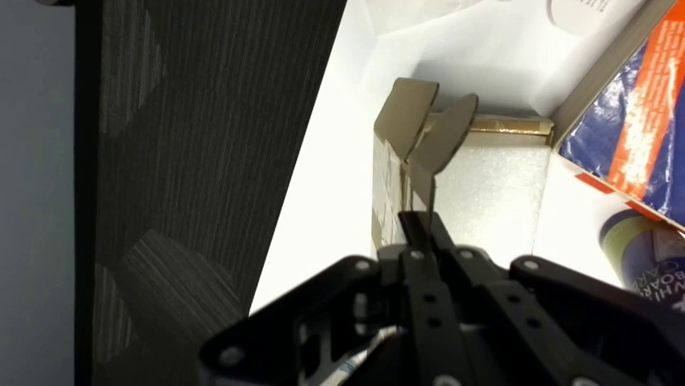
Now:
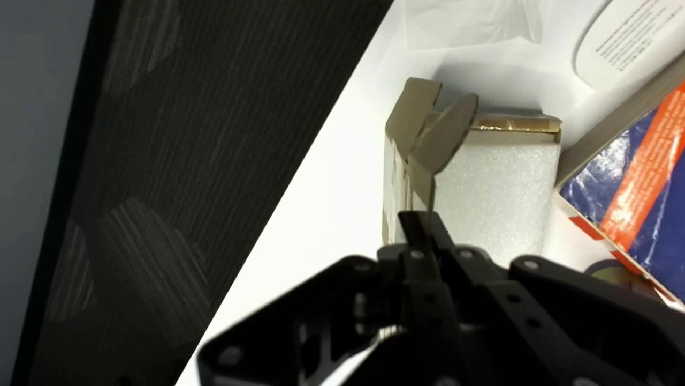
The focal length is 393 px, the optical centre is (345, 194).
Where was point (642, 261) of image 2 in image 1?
[659, 208]
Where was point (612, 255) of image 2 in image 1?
[627, 205]
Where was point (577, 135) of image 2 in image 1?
[568, 88]
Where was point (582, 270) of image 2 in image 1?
[600, 226]
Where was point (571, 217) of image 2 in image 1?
[577, 175]
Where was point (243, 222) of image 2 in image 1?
[261, 235]
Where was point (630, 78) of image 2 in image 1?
[612, 17]
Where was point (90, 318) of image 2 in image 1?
[135, 353]
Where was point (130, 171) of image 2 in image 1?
[143, 206]
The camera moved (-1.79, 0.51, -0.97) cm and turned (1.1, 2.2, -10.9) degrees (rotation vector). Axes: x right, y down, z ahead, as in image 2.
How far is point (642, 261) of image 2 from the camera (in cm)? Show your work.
Match in image 1: (659, 208)
Lens distortion: small
Corrected for the turn = (659, 208) rotated by (-1.1, -2.2, 10.9) degrees = (627, 271)
Disparity in x = 627 - 642 = -15 px
Pixels from centre = 627 - 345 = 282 px
Depth = (focal length · move right - pixels from centre · move ahead) / disparity = (393 · (-1.79) - 282 · (-0.97)) / (-15) = (-703.47 - (-273.54)) / (-15) = -429.93 / (-15) = 28.7 cm
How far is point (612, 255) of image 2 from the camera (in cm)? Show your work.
Match in image 1: (627, 205)
Lens distortion: small
Corrected for the turn = (627, 205) rotated by (-1.1, -2.2, 10.9) degrees = (598, 263)
Disparity in x = 598 - 612 = -14 px
Pixels from centre = 598 - 345 = 253 px
Depth = (focal length · move right - pixels from centre · move ahead) / disparity = (393 · (-1.79) - 253 · (-0.97)) / (-14) = (-703.47 - (-245.41)) / (-14) = -458.06 / (-14) = 32.7 cm
